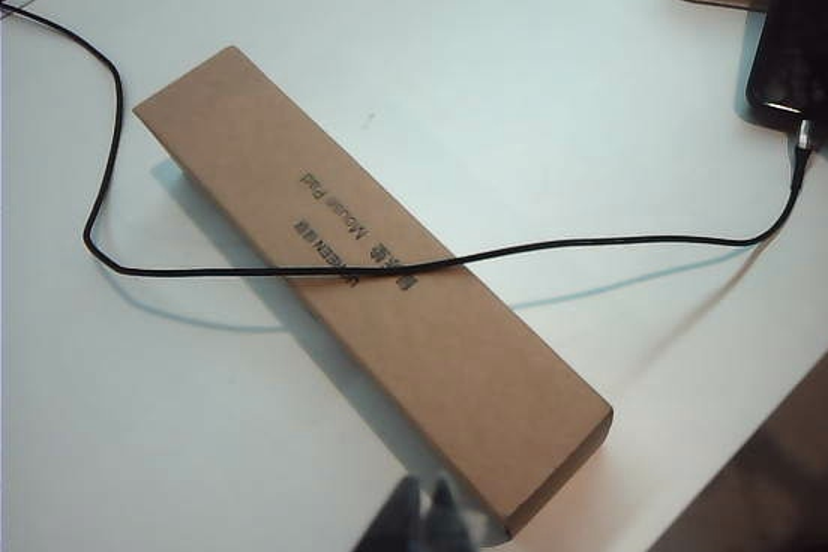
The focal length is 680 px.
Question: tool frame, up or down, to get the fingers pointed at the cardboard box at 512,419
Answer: Down

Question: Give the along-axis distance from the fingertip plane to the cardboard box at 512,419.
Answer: 14.7 cm

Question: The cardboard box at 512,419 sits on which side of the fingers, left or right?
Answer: Right

